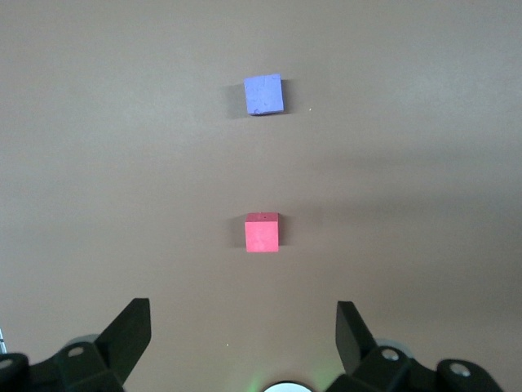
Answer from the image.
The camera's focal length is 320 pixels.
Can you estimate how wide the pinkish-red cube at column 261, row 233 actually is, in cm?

6.3 centimetres

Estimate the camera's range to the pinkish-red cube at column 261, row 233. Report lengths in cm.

58.3 centimetres

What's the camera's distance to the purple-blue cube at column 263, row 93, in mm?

525 millimetres

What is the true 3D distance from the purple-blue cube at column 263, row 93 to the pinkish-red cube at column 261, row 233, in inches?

9.6 inches

